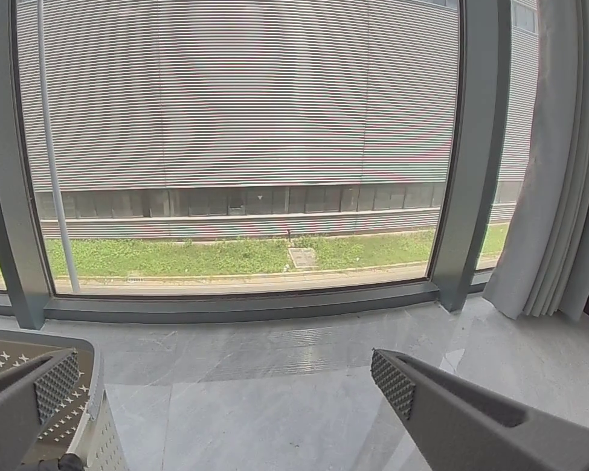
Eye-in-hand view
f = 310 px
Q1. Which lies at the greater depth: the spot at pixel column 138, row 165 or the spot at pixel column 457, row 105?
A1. The spot at pixel column 457, row 105.

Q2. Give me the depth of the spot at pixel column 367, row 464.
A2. ~620 millimeters.

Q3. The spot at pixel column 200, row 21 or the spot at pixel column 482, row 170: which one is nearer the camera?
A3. The spot at pixel column 200, row 21.

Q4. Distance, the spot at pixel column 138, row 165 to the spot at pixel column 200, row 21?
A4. ~445 millimeters.

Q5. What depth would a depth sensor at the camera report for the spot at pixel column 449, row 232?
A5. ~1134 millimeters.

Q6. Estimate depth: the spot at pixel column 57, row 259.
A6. ~855 millimeters.

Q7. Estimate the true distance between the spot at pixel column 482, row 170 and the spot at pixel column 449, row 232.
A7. ~261 millimeters.

